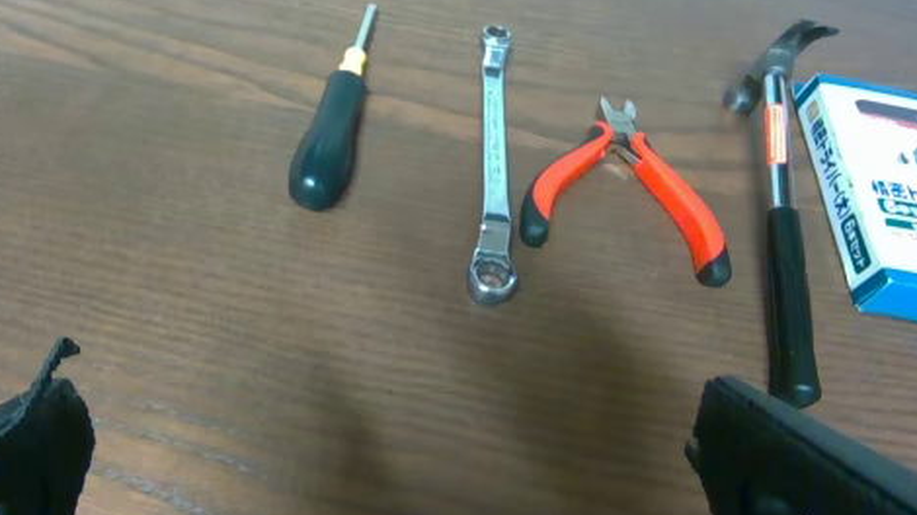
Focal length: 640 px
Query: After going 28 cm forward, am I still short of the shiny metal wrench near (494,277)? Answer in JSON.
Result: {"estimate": false}
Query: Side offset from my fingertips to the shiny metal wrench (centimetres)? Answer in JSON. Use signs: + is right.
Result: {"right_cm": 4.1}
